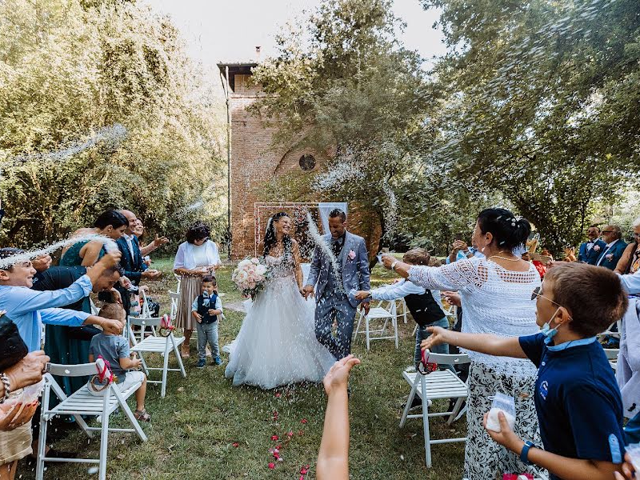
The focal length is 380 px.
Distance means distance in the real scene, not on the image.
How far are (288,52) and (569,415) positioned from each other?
14772 mm

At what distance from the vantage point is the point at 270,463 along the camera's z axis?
3396 millimetres

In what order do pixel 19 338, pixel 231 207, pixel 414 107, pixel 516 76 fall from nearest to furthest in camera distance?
pixel 19 338 → pixel 516 76 → pixel 414 107 → pixel 231 207

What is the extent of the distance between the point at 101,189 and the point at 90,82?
2806 millimetres

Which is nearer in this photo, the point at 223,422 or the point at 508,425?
the point at 508,425

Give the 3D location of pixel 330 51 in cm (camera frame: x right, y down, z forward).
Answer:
(34, -676, 1355)

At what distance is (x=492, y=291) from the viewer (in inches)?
97.7

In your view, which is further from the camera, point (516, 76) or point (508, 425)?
point (516, 76)

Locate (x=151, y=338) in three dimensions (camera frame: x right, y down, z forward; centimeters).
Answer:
(-245, 143, 538)

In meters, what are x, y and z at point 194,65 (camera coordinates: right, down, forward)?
(-4.40, -6.12, 13.06)

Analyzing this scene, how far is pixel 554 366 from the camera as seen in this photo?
5.26ft

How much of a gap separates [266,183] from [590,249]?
34.7ft

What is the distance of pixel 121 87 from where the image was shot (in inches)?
424

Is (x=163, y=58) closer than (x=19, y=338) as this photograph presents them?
No

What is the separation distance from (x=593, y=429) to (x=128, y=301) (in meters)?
5.13

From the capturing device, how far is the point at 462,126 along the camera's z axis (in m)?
8.28

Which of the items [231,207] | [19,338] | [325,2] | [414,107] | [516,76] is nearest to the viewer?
[19,338]

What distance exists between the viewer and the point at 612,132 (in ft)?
20.6

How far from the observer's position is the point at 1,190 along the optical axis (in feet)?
27.7

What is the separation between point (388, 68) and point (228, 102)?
9.12 m

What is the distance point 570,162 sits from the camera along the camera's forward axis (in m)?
7.26

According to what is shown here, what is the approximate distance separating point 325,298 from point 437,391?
170cm

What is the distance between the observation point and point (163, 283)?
14.3 m
